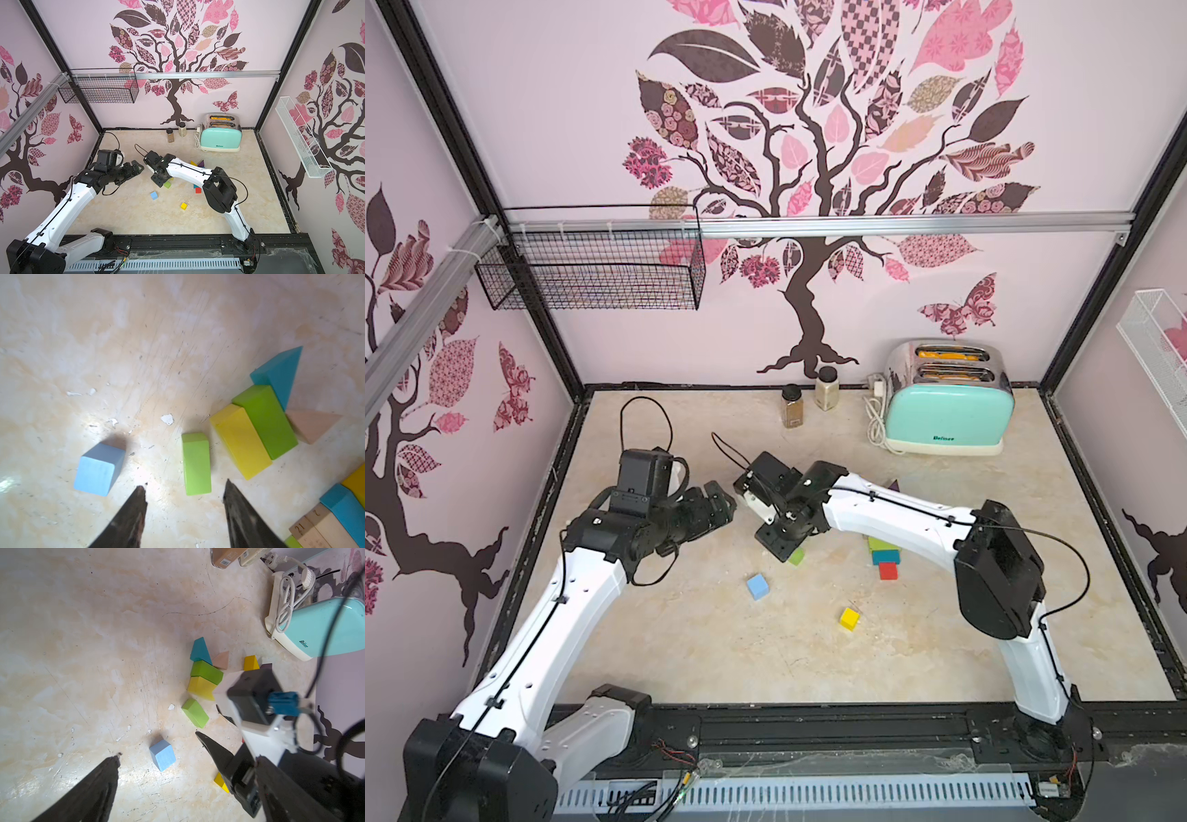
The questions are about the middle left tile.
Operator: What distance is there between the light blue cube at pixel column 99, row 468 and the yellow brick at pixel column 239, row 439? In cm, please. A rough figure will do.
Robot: 13 cm
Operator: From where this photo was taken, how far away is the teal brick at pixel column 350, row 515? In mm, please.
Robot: 175 mm
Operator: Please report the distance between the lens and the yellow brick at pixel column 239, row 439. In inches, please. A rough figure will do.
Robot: 6 in
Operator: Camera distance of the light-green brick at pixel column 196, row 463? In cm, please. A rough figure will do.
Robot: 15 cm
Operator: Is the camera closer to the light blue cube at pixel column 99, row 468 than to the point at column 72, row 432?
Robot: yes
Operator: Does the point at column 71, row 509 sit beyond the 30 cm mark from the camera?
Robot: no
